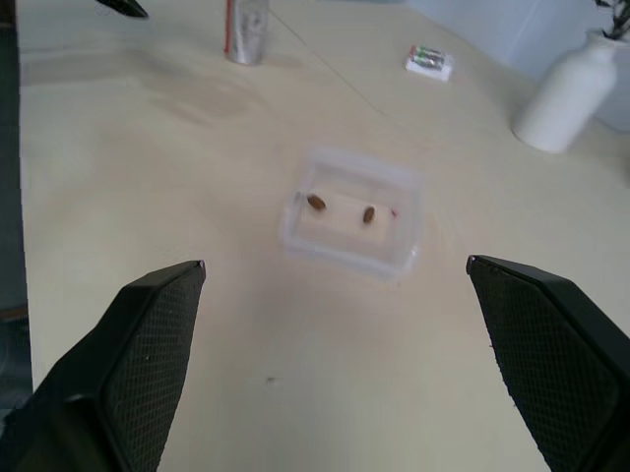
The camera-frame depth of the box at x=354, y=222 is 340 millimetres.
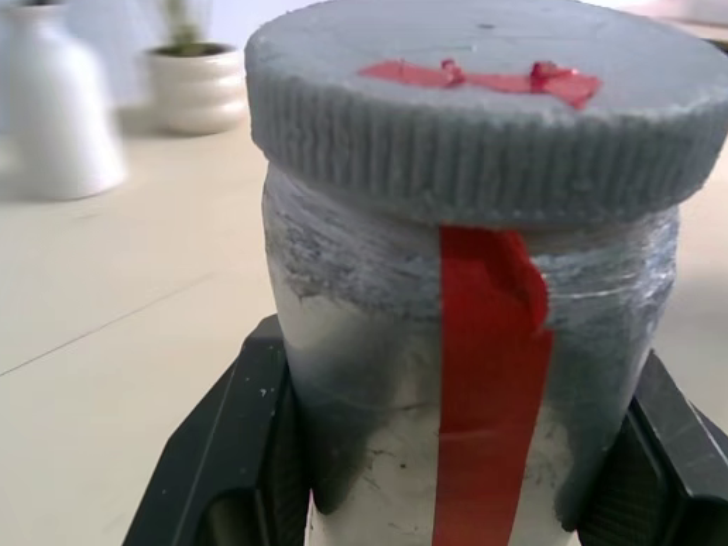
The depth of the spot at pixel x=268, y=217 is 62 millimetres.
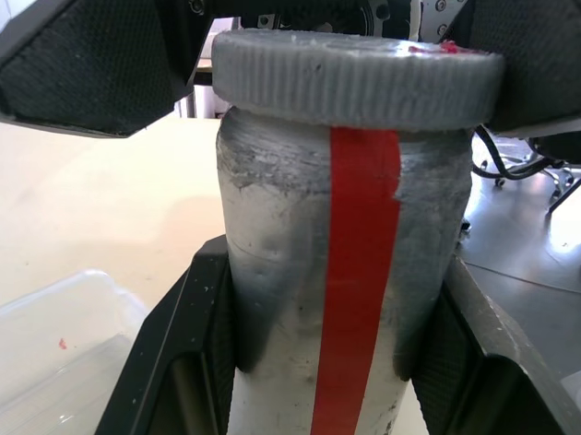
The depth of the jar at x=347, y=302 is 62 millimetres.
